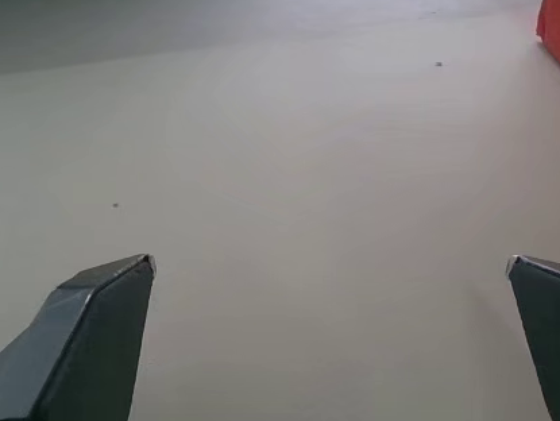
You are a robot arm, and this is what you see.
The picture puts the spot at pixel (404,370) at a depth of 10.3cm.
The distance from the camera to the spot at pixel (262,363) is 10.3cm.
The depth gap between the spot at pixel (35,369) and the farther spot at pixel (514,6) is 18.1cm.
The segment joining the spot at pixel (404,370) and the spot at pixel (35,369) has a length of 6.8cm.
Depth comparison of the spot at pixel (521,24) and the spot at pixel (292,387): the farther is the spot at pixel (521,24).
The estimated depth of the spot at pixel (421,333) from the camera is 10.9cm.
